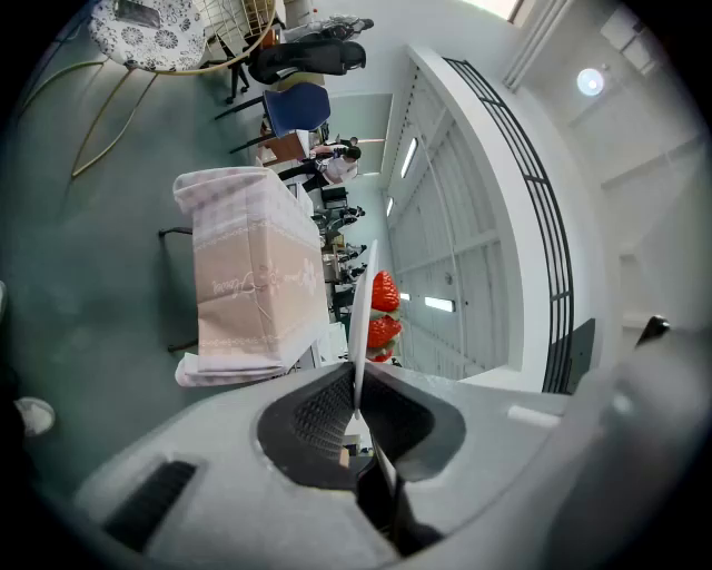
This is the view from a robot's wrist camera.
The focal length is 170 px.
> I want to know how far the spot at pixel (x=484, y=246) is from the camera.
(1) 1.96 meters
(2) 1.22 meters
(3) 3.16 meters
1
> Tell me the distance from the camera to the table seen at (x=251, y=277).
(1) 0.22 meters
(2) 0.11 meters
(3) 0.06 meters
(4) 0.42 meters
4
> Could you work out the distance between the table seen at (x=251, y=277) and the spot at pixel (x=484, y=246)?
(1) 8.64 meters
(2) 4.75 meters
(3) 2.61 meters
3
> What's the straight distance from the spot at pixel (x=211, y=336) over to the spot at pixel (x=365, y=155)?
(1) 0.83 meters
(2) 2.89 meters
(3) 5.38 meters
(4) 1.55 meters
3
> how far away is the spot at pixel (x=443, y=186) from the camera in this shot
(1) 4.15 meters
(2) 0.99 meters
(3) 2.58 meters
(4) 1.60 meters
3
> Please compare the spot at pixel (x=276, y=144) and the spot at pixel (x=464, y=369) and say which is nearer to the camera.
(1) the spot at pixel (x=464, y=369)
(2) the spot at pixel (x=276, y=144)
2
> Need to know if the spot at pixel (x=365, y=155) is further from the camera than the spot at pixel (x=439, y=147).
(1) No
(2) Yes
2
> How far into the scene is the spot at pixel (x=211, y=336), counting from the camera?
(1) 0.69 meters
(2) 0.42 meters
2
